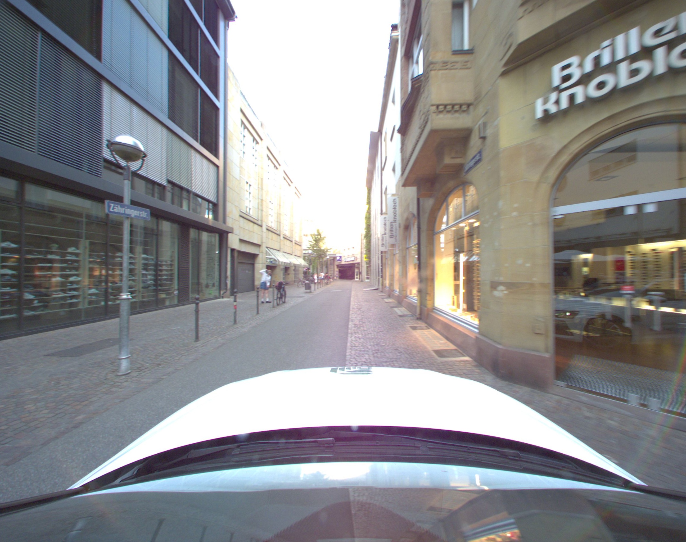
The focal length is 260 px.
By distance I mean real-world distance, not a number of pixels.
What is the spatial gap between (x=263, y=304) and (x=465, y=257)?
978 cm

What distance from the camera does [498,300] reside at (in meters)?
3.66

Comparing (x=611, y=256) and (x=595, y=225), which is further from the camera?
(x=595, y=225)

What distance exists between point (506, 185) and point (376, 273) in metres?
20.1

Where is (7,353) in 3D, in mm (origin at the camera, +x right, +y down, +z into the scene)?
(-6525, 1585, 4915)

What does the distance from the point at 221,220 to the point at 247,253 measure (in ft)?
18.9

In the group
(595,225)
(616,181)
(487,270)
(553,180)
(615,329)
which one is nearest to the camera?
(553,180)

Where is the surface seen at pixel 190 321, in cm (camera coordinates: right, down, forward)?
(-512, 166, 836)

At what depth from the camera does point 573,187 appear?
195 inches

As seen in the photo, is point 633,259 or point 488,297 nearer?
point 488,297

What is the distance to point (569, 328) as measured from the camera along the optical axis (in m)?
7.48

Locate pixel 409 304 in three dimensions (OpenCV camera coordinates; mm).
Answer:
(2374, 1336, 9832)

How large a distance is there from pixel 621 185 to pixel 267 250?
2250 cm

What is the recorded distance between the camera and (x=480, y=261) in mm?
4140

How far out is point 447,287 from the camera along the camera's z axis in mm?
7420

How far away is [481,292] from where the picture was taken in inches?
161

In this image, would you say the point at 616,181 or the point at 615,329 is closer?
the point at 616,181

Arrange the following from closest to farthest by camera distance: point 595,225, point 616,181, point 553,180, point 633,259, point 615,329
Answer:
1. point 553,180
2. point 616,181
3. point 615,329
4. point 633,259
5. point 595,225

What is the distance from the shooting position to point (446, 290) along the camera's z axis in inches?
292

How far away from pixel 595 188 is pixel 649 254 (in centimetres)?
419

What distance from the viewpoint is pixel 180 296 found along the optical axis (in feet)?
38.0

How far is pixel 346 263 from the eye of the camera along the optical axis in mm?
52391

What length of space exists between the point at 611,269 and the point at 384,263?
1244 centimetres
